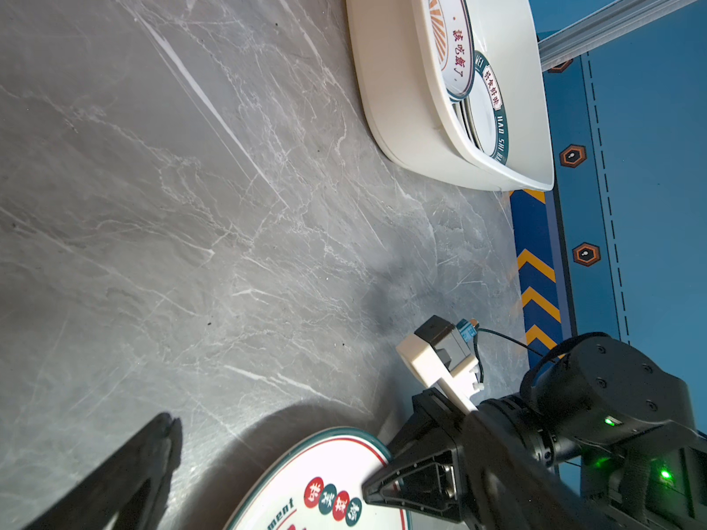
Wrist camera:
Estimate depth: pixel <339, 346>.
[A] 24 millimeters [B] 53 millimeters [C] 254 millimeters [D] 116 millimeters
C
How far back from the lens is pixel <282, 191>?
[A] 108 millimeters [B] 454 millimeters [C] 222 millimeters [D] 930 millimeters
C
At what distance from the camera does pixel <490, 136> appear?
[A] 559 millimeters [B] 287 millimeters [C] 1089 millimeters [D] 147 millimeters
A
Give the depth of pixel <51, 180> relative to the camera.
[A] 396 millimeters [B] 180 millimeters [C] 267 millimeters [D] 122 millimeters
D
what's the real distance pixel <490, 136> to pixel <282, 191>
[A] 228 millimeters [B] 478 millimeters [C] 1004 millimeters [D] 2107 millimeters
B
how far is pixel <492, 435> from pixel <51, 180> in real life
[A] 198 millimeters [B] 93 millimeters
A
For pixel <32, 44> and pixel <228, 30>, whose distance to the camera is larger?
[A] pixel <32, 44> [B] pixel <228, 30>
B
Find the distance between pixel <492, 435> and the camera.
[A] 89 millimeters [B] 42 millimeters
A
